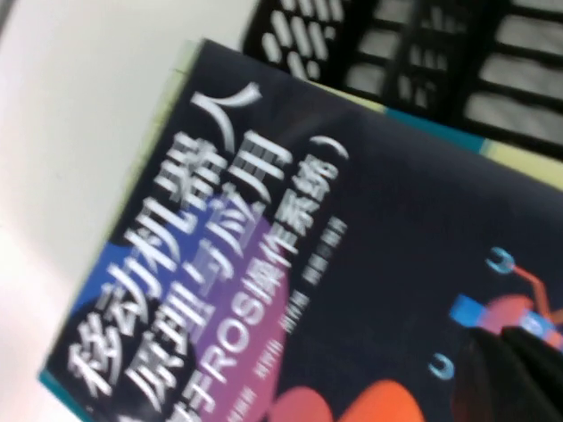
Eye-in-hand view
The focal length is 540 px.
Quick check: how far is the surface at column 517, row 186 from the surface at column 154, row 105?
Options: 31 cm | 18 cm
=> 31 cm
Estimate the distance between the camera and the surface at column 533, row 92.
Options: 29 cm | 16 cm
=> 29 cm
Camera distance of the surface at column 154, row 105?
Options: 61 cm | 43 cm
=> 43 cm
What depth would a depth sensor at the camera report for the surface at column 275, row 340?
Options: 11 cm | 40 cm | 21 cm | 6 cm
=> 21 cm
